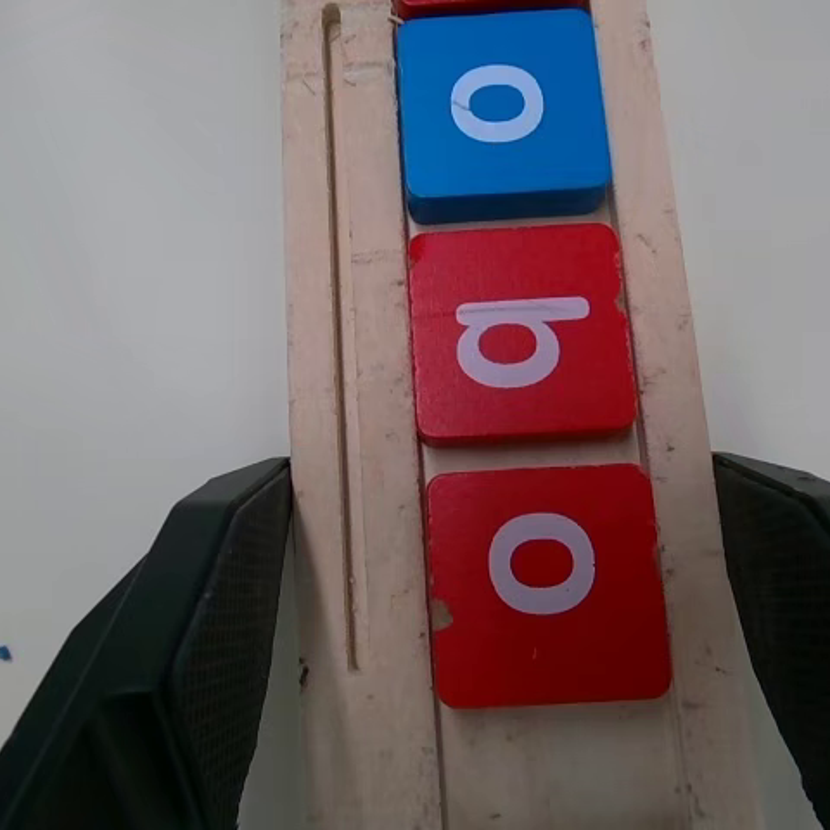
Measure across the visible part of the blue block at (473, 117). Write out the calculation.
Actual size ≈ 3.0 cm
Endpoints: (402, 122), (602, 109)
Size in pixels = √((602 − 402)² + (122 − 109)²) = 200 px
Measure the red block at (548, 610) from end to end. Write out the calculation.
Actual size ≈ 3.0 cm
Endpoints: (541, 468), (553, 703)
Size in pixels = √((553 − 541)² + (703 − 468)²) = 235 px
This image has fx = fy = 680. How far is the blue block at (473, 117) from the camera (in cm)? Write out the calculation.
Distance = focal length × actual size ÷ size in pixels = 680 × 3.0 ÷ 200 = 10.2 cm
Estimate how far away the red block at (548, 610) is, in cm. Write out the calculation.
Distance = focal length × actual size ÷ size in pixels = 680 × 3.0 ÷ 235 = 8.7 cm
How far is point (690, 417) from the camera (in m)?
0.10
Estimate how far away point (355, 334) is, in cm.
9.9
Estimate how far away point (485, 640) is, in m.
0.09
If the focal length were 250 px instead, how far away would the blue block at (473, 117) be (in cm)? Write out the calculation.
Distance = focal length × actual size ÷ size in pixels = 250 × 3.0 ÷ 200 = 3.8 cm
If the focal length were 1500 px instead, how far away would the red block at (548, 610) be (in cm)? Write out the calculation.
Distance = focal length × actual size ÷ size in pixels = 1500 × 3.0 ÷ 235 = 19.1 cm
